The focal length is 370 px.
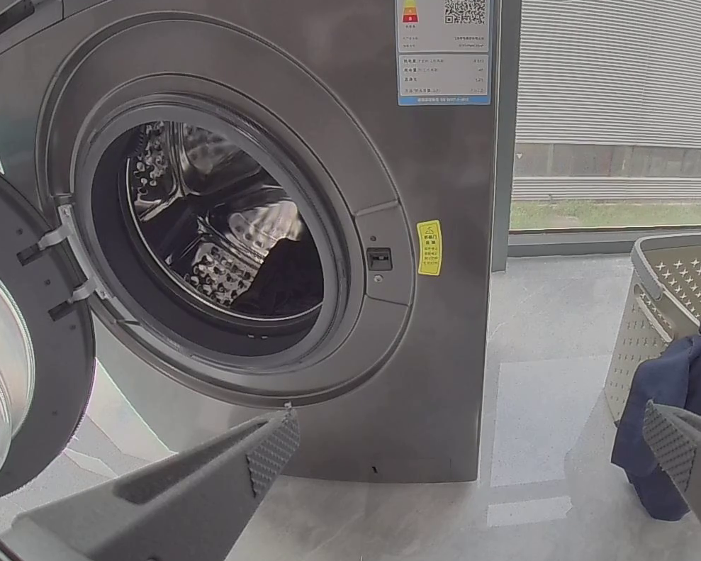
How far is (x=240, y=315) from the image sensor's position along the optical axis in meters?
0.537

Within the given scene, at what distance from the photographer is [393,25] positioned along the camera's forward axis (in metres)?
0.211

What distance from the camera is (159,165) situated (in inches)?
24.73

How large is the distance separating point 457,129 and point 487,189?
0.055m

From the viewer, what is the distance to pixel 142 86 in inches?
11.49

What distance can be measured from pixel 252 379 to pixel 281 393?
0.041 m

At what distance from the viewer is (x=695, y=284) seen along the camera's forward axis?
0.488m

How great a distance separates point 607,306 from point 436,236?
798mm

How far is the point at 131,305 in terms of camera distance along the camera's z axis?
46.6 cm

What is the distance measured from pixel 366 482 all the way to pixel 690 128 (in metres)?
1.326

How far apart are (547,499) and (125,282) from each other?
69.3 cm

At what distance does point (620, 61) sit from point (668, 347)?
880 millimetres

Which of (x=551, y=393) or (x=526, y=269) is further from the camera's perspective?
(x=526, y=269)

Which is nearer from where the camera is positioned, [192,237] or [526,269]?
[192,237]

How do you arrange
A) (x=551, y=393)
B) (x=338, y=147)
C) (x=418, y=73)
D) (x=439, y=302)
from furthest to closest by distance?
(x=551, y=393) → (x=439, y=302) → (x=338, y=147) → (x=418, y=73)

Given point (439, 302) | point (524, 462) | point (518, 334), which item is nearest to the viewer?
point (439, 302)

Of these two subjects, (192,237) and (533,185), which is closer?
(192,237)

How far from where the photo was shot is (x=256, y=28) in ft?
0.772

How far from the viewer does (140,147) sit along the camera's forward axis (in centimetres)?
39.2

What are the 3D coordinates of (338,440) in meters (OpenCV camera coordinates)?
(-0.025, 0.228, 0.528)

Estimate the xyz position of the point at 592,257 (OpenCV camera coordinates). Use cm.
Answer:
(76.2, -5.9, 100.2)

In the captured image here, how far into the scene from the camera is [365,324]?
1.264 feet

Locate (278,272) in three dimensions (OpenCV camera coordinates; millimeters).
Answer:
(-119, -12, 629)
